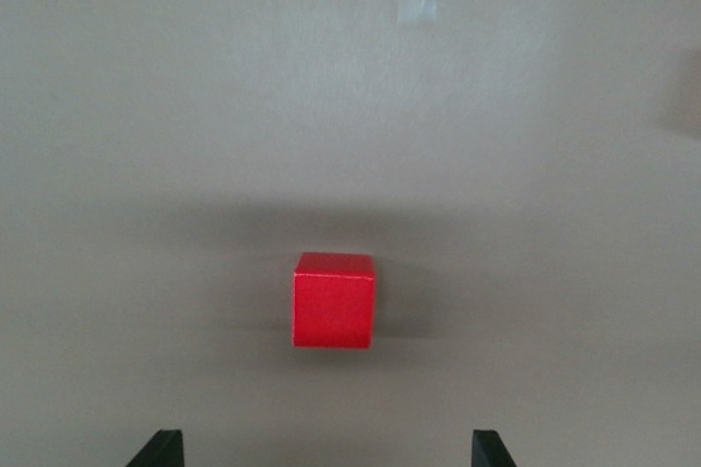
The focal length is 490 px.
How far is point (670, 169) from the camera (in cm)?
32.4
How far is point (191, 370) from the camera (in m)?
0.35
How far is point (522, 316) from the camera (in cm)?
34.8
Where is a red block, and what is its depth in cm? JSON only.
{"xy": [332, 302], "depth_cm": 29.3}
